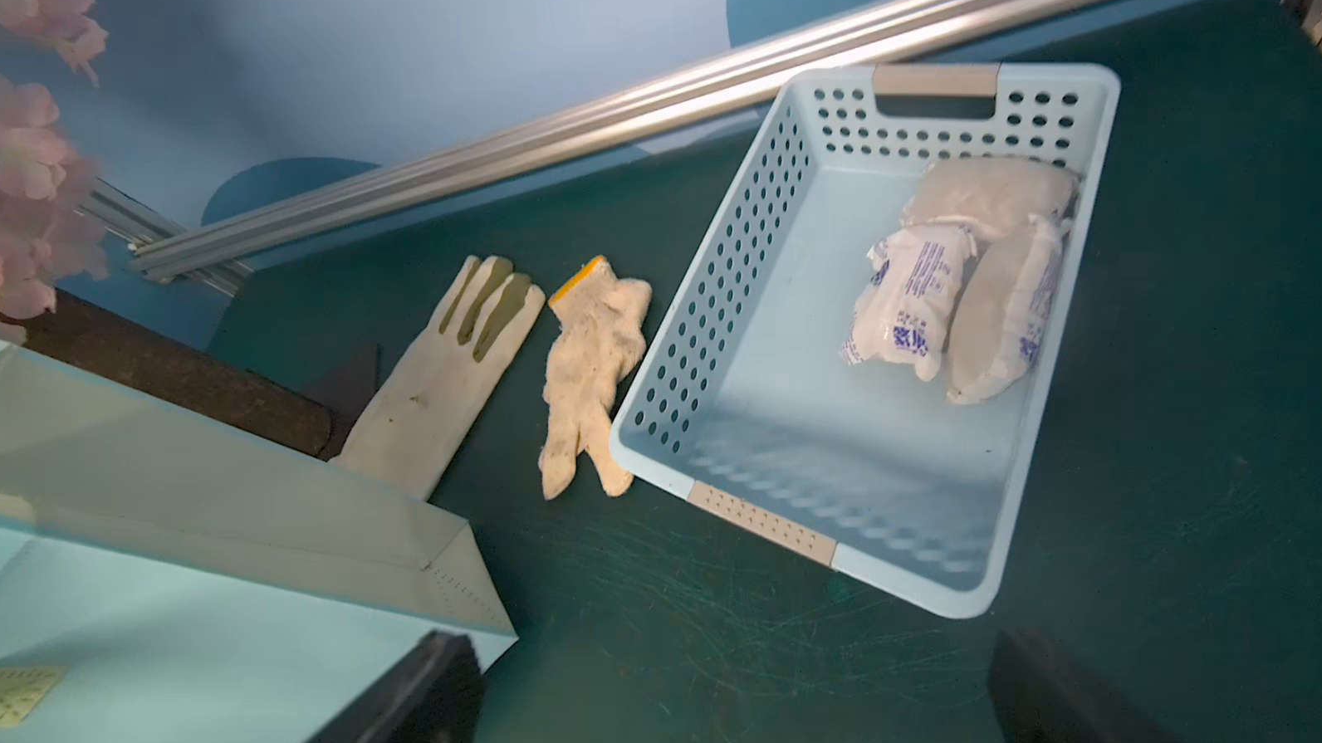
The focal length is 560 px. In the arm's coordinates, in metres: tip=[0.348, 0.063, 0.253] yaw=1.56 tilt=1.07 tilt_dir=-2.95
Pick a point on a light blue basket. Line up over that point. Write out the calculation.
Light blue basket: pixel (702, 295)
Going straight down, the gripper lands at: (892, 715)
Error right in the image: about -0.084 m
Error up in the image: about 0.227 m
Image right, in the arm's axes = (cos(yaw), sin(yaw)) = (cos(1.56), sin(1.56)) = (0.011, 1.000)
Image up, in the arm's axes = (-sin(yaw), cos(yaw)) = (-1.000, 0.011)
Move = error right * image right + error up * image up = -0.084 * (0.011, 1.000) + 0.227 * (-1.000, 0.011) = (-0.228, -0.082) m
Target = tip + move = (0.348, 0.063) + (-0.228, -0.082) = (0.120, -0.019) m
Distance to move = sqrt((-0.228)^2 + (-0.082)^2) = 0.242 m
Lined up before moving (within 0.02 m)? 0.242 >= 0.02, so no
